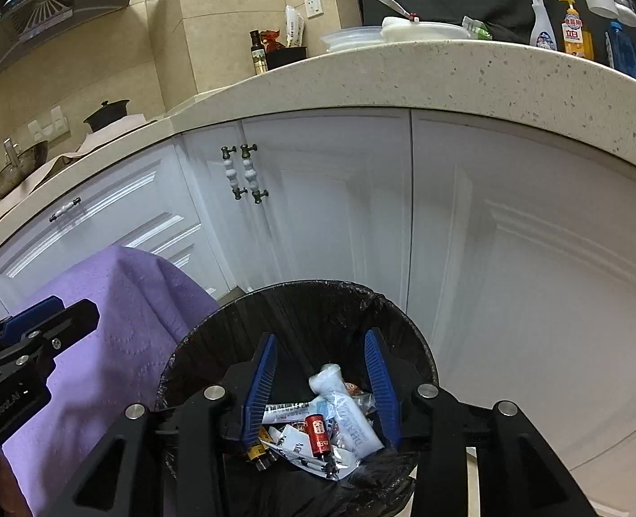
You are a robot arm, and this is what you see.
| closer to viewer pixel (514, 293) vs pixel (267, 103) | Pixel (514, 293). |
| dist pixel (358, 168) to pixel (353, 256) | 144 millimeters. |
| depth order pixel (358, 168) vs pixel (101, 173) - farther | Pixel (101, 173). |
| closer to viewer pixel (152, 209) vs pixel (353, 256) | Pixel (353, 256). |
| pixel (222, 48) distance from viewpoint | 719 millimeters. |
